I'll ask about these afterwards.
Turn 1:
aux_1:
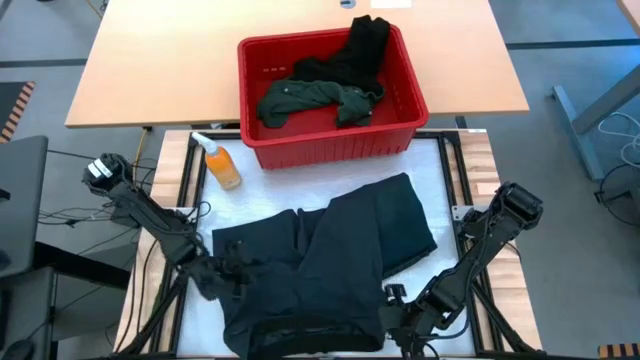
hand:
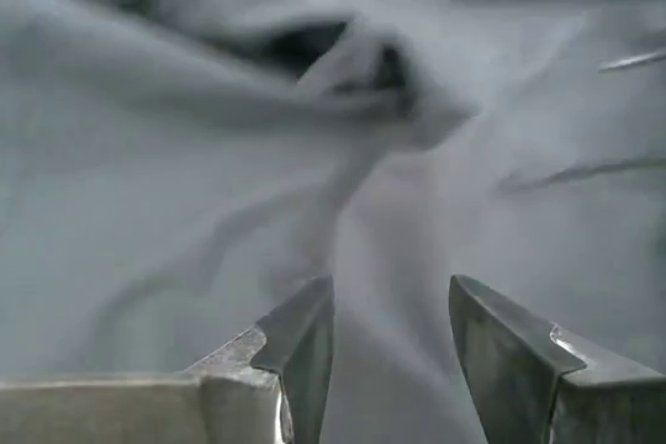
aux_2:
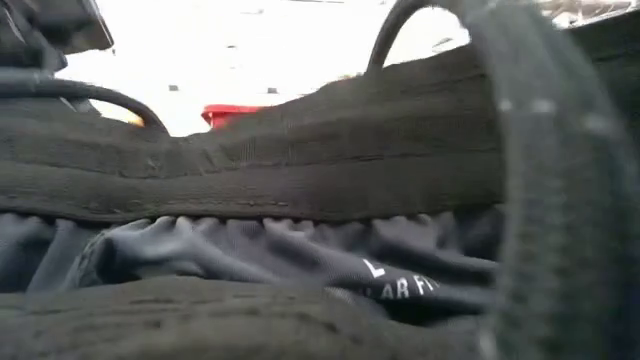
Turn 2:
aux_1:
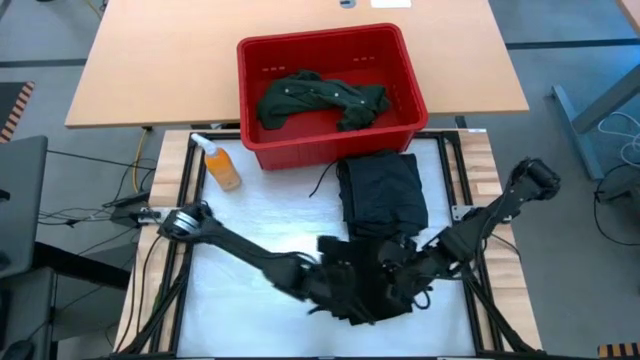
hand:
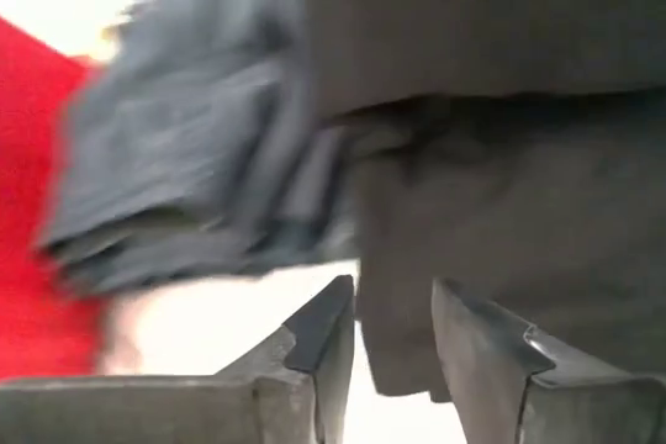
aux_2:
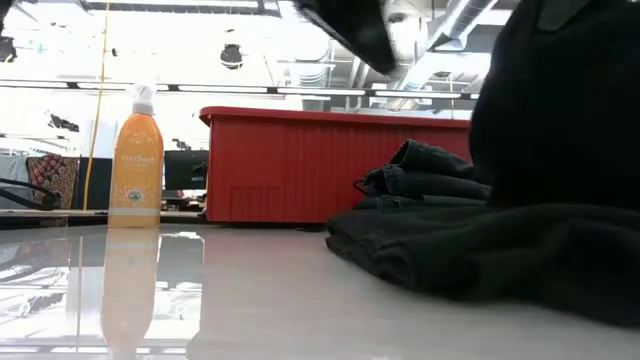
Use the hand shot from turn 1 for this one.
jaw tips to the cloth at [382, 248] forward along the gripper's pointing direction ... 8.7 cm
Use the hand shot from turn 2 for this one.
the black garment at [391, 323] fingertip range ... 11.9 cm
